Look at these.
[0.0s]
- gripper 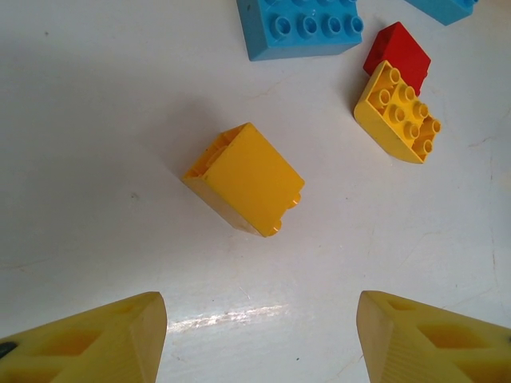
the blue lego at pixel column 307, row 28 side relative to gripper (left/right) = Right
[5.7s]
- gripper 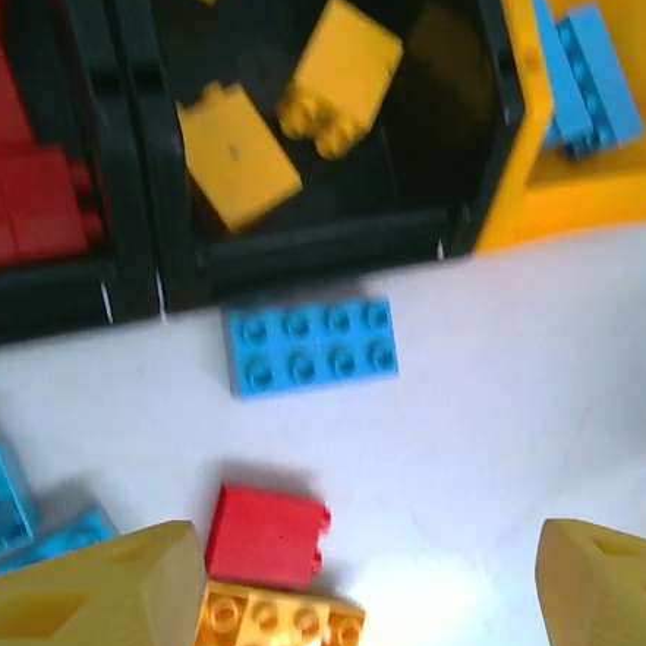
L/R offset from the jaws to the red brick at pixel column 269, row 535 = Left by 3.5 centimetres
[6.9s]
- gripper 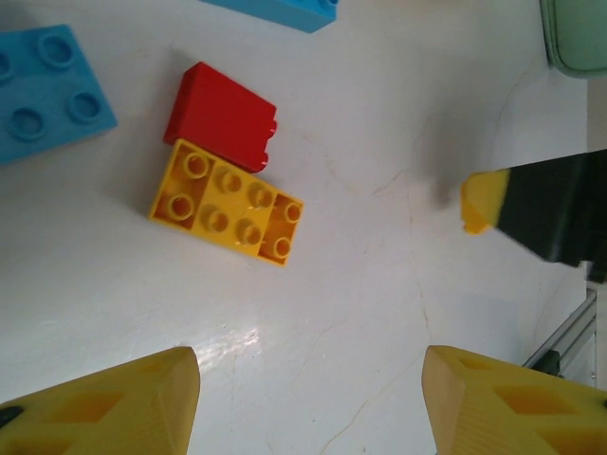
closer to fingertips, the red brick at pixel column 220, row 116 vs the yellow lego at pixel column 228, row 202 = The yellow lego
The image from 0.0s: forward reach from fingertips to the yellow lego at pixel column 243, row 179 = 4.7 centimetres
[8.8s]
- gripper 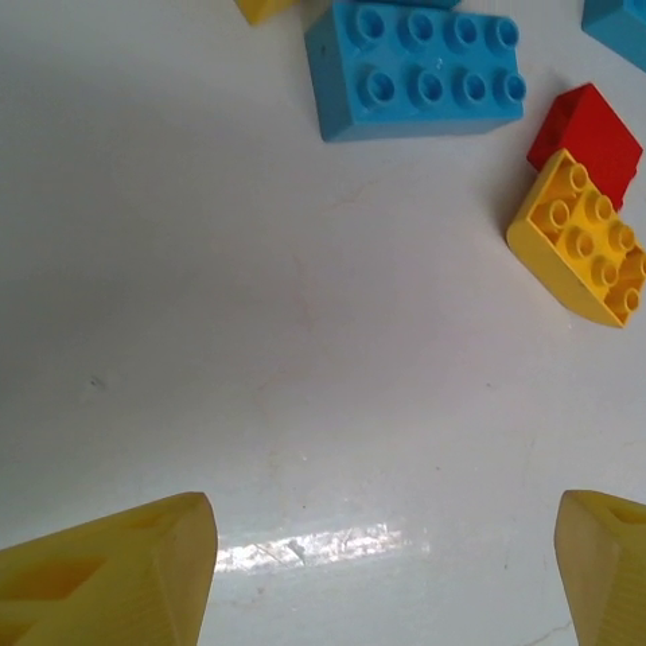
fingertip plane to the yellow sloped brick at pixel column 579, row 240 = 10.4 centimetres
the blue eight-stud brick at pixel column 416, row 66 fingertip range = 12.0 centimetres
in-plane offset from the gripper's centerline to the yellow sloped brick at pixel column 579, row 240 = Right by 6.6 centimetres, up by 2.0 centimetres
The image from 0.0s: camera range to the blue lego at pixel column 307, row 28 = 15.6 centimetres
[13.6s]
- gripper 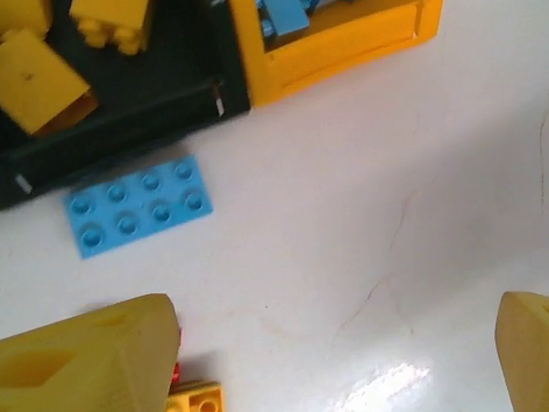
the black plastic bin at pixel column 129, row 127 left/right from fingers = Left by 9.1 centimetres
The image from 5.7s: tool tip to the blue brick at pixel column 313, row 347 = 12.8 centimetres
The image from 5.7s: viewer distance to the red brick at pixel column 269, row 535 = 21.0 centimetres
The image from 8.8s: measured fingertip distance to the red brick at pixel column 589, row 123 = 16.2 centimetres
